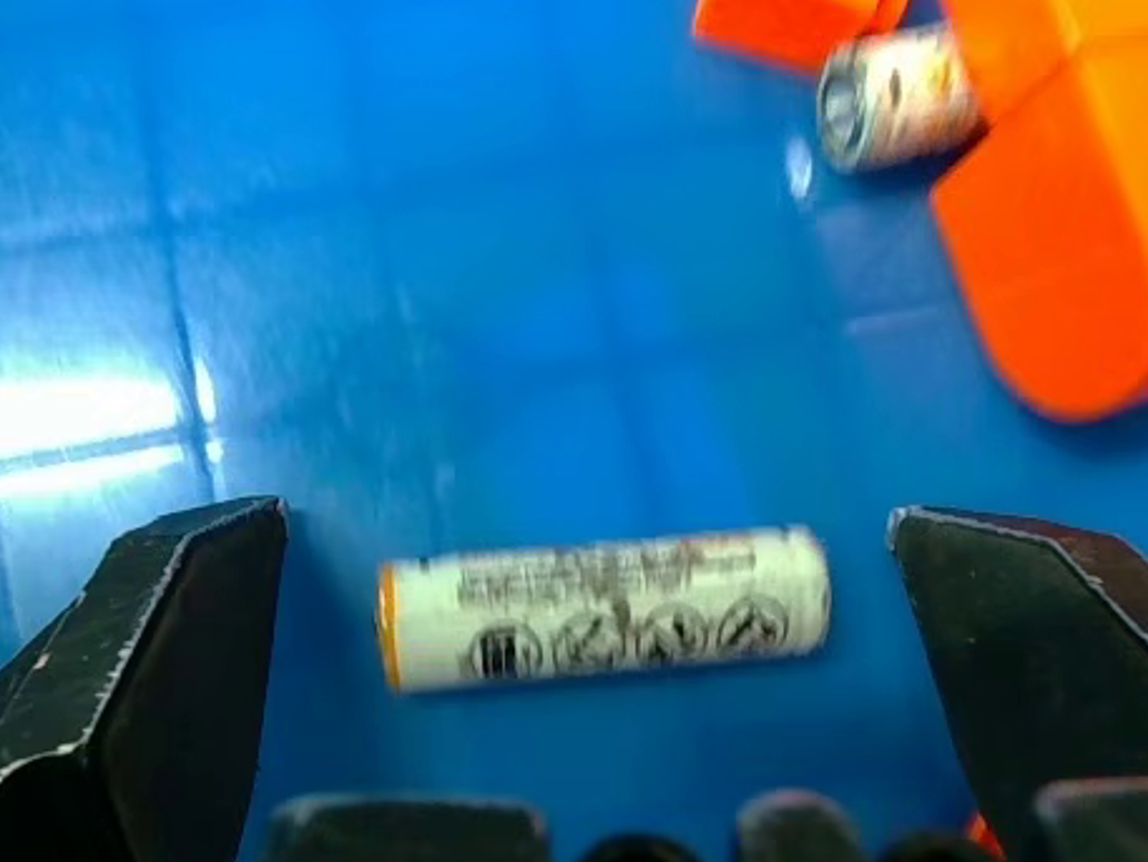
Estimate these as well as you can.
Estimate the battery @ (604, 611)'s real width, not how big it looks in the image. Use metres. 0.013 metres
